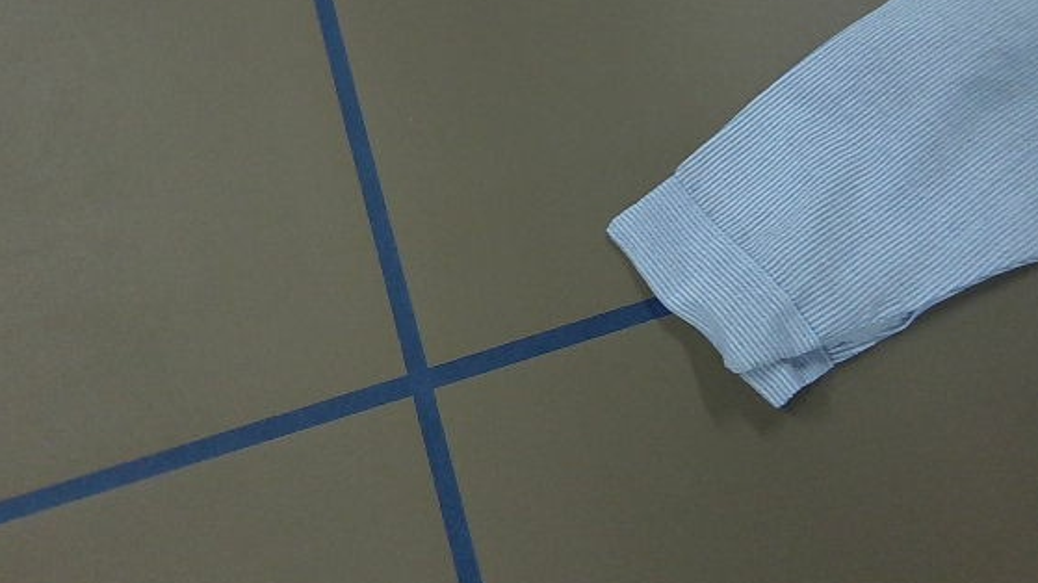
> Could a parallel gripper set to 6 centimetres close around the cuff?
Yes.
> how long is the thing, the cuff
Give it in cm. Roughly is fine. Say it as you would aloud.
Eleven centimetres.
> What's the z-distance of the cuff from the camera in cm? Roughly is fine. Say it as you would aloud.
Forty centimetres.
